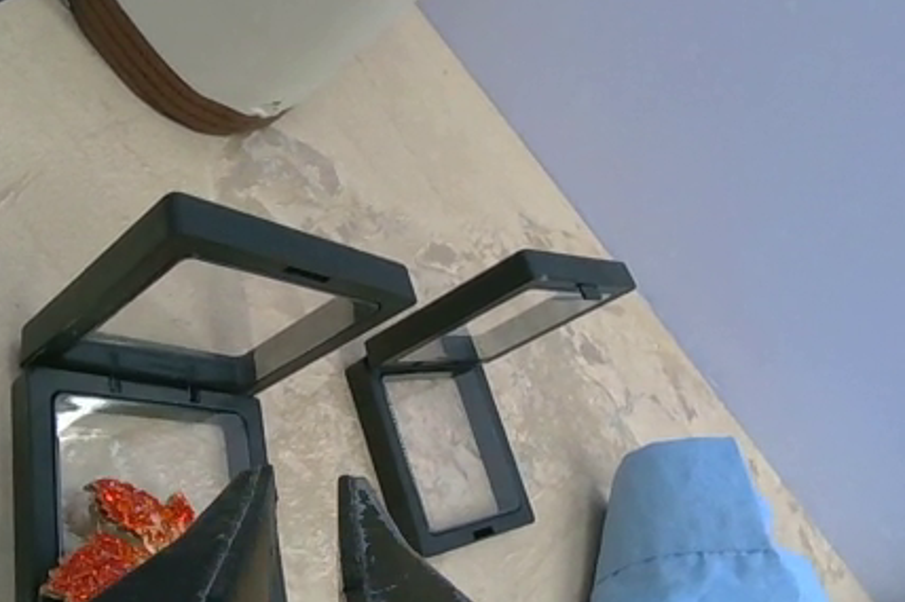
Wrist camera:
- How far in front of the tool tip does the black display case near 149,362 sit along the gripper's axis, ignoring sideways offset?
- Around 5.9 centimeters
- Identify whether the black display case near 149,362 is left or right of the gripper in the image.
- Left
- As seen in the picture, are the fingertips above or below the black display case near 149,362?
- Below
